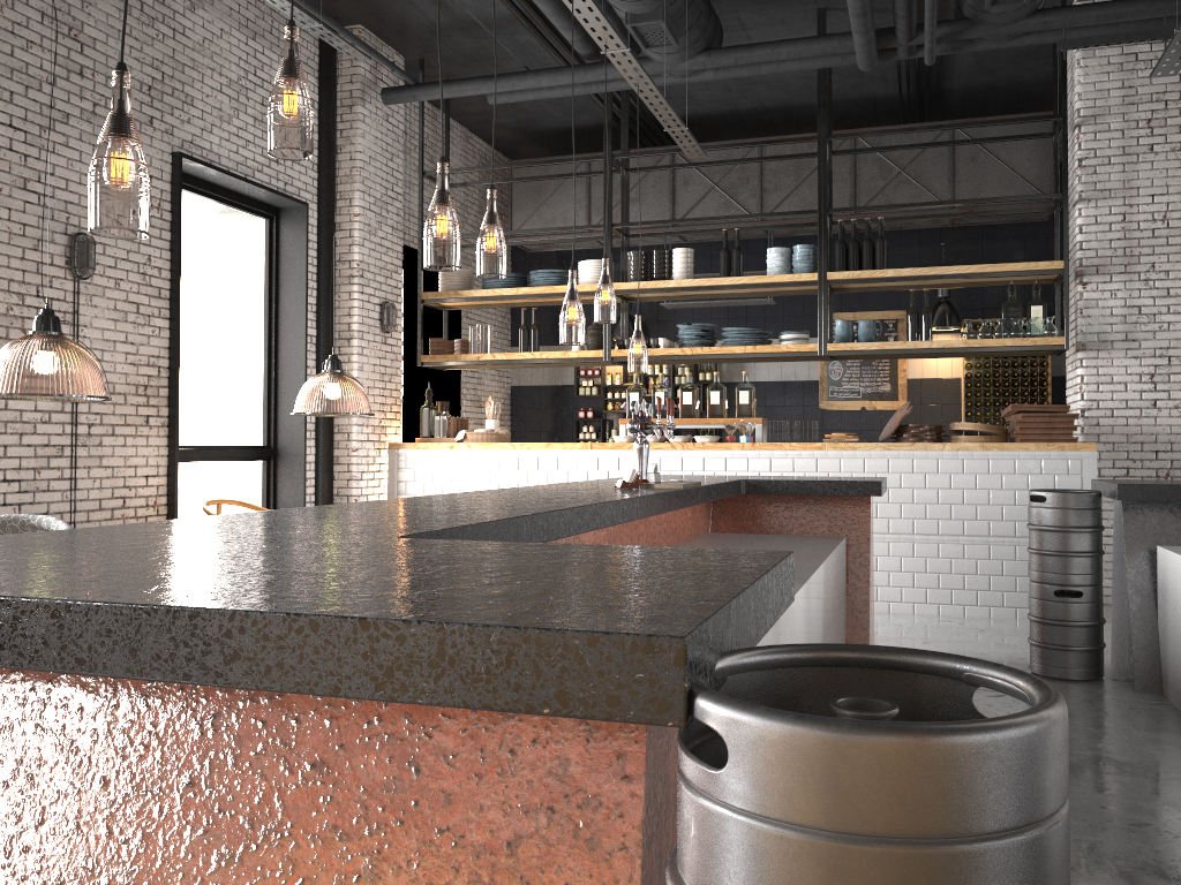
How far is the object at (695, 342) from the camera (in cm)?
921.8
